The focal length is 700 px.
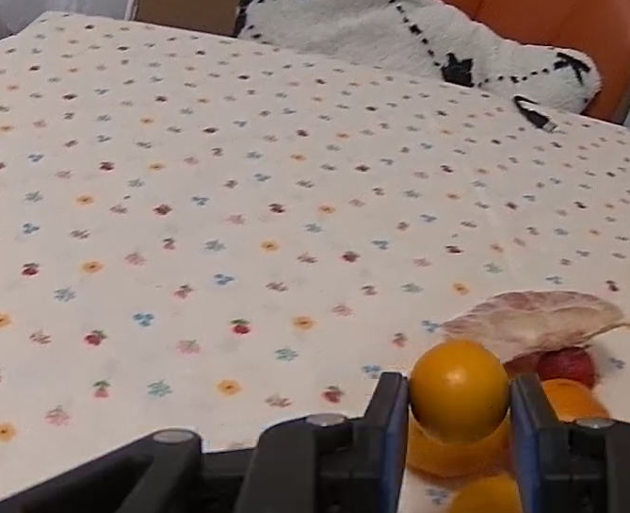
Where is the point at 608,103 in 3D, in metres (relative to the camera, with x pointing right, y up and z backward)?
(0.369, 0.196, -0.821)

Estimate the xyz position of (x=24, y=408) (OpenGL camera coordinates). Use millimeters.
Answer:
(-96, -49, -211)

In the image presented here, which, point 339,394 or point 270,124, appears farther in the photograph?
point 270,124

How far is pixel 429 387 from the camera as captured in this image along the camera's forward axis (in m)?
0.146

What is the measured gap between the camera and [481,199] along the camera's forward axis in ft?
1.263

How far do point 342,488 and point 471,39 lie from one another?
32.31 inches

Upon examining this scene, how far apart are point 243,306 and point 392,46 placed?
622mm

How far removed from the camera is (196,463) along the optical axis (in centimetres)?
10.0

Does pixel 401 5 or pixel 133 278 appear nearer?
pixel 133 278

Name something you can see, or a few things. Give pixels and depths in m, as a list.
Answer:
- desk (113, 199): 0.312 m

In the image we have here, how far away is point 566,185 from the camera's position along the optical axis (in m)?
0.427

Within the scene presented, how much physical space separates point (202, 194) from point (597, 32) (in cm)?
69.5

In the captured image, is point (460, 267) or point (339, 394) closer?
point (339, 394)

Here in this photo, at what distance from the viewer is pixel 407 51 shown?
32.36 inches

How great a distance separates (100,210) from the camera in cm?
30.4

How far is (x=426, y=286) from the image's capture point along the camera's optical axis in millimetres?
308

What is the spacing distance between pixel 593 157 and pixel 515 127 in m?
0.062

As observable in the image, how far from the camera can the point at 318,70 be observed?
1.614 feet
